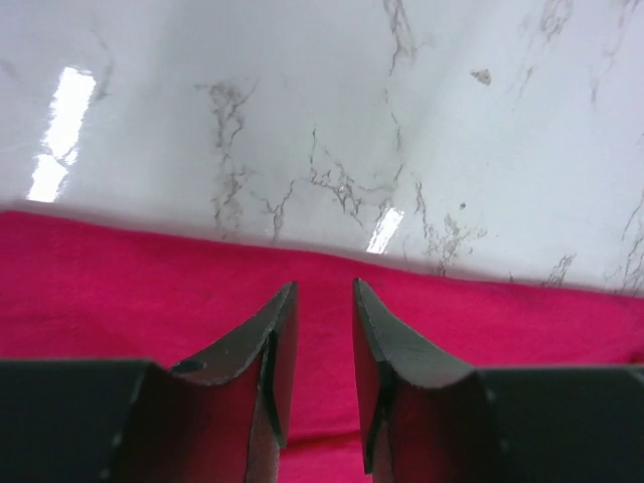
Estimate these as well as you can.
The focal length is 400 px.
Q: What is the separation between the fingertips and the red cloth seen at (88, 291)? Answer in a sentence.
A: Right now, the red cloth is 8.6 cm from the gripper tips.
